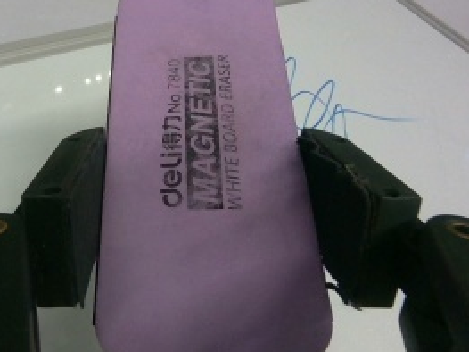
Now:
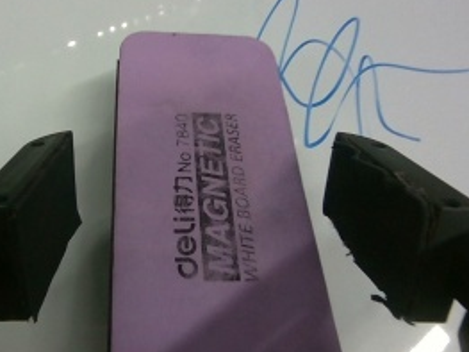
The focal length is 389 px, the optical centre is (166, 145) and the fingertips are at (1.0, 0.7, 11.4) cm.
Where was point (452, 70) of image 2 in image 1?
[392, 118]
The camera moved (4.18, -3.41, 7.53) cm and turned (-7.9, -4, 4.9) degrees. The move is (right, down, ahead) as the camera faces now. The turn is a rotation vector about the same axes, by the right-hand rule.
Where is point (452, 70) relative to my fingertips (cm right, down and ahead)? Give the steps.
Match in image 1: (392, 118)
Lens distortion: small
Without the rotation = (392, 118) rotated by (7.9, 4, -4.9) degrees = (430, 39)
Disparity in y = 39 - 70 = -31 px
Pixels from centre = 39 - 145 = -106 px
Depth = (focal length * move down - pixels from centre * move ahead) / disparity = (389 * (-3.41) - (-106) * 7.53) / (-31) = (-1326.49 - (-798.18)) / (-31) = -528.31 / (-31) = 17.0 cm
Right of the camera: about 12.7 cm
Down from the camera: about -3.3 cm
From the fingertips = (right, down, depth) - fingertips = (12.7, -3.3, 17.0) - (1.0, 0.7, 11.4) = (11.7, -4.0, 5.6) cm
If I closed now, would that point be between the fingertips? no
